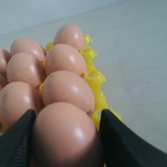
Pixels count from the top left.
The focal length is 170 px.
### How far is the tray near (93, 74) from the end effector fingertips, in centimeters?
about 5.5 cm

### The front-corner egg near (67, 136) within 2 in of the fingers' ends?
yes

